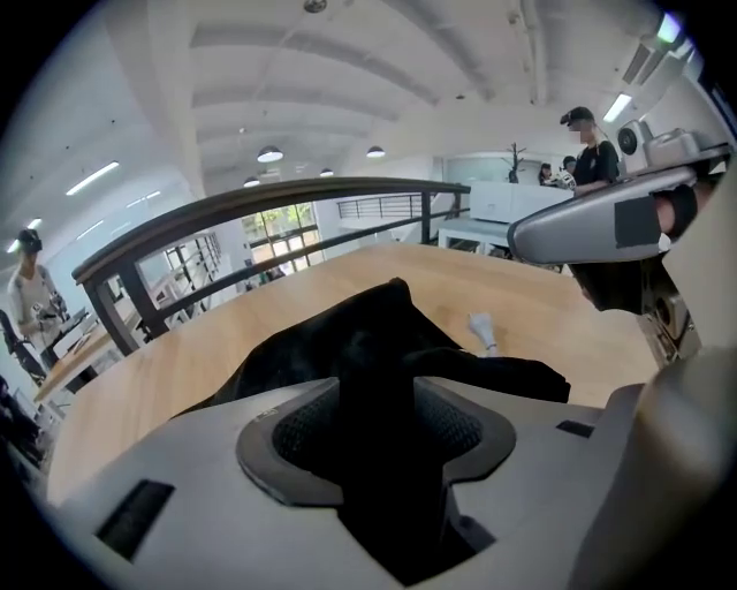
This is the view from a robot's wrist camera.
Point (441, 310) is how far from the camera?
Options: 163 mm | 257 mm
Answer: 257 mm
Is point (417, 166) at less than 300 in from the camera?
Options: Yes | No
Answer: Yes
